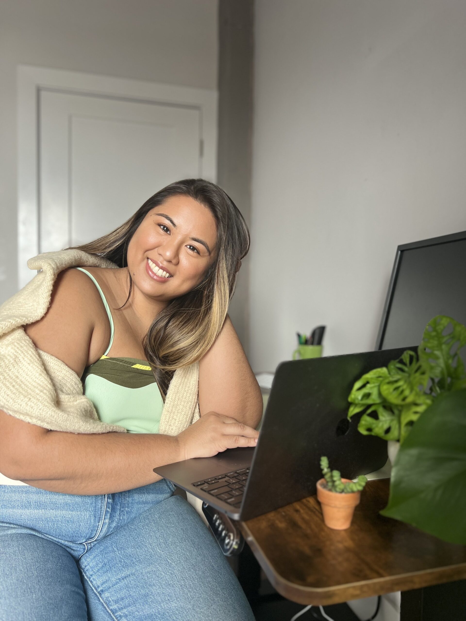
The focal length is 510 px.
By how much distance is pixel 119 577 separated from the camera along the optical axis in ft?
2.75

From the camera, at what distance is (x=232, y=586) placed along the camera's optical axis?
0.85 m

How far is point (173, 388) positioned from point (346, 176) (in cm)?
102

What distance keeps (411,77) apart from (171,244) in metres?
0.81

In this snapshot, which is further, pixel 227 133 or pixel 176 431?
pixel 227 133

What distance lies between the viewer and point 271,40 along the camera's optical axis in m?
2.47

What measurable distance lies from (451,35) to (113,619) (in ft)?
4.58

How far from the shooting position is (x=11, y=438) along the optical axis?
763mm

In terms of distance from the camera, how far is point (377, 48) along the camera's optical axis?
4.99 ft

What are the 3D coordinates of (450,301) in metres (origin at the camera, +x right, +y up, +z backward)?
(0.45, 0.02, -1.06)

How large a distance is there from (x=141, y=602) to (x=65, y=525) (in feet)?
0.62

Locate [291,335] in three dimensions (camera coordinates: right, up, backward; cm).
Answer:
(25, -11, -217)

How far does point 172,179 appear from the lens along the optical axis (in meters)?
2.79

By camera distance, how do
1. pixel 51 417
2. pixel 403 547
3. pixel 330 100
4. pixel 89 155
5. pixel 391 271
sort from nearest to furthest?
pixel 403 547, pixel 51 417, pixel 391 271, pixel 330 100, pixel 89 155

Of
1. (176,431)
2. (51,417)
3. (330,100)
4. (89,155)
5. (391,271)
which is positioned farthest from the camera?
(89,155)

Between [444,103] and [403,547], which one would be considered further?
[444,103]

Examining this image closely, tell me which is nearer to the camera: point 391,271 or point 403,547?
point 403,547

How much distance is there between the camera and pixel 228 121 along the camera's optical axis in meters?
2.75

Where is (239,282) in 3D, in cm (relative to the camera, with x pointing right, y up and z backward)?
(3, 15, -277)

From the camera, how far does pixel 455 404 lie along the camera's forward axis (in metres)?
0.51

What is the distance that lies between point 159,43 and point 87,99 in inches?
19.7

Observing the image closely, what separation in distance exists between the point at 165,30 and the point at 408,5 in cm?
173

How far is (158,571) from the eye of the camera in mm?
829
